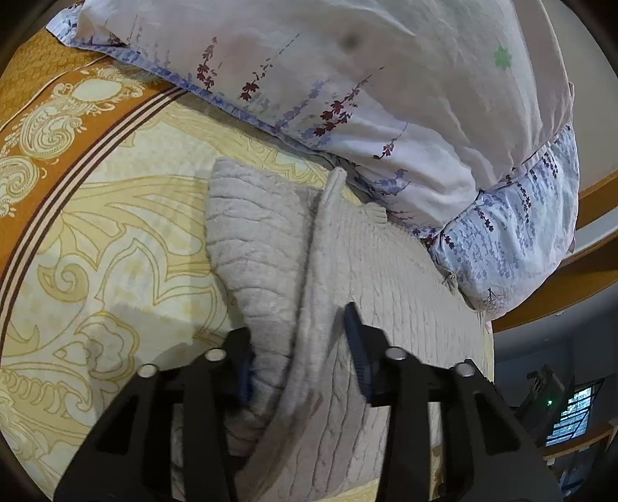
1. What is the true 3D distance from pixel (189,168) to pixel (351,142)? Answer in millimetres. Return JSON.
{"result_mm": 121}
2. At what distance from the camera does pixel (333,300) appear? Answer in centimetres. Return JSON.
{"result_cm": 12.7}
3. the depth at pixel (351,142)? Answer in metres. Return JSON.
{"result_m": 0.170}
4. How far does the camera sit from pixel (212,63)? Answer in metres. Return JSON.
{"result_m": 0.109}
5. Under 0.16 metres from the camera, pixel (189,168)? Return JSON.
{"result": true}
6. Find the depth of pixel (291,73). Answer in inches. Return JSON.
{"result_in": 4.7}
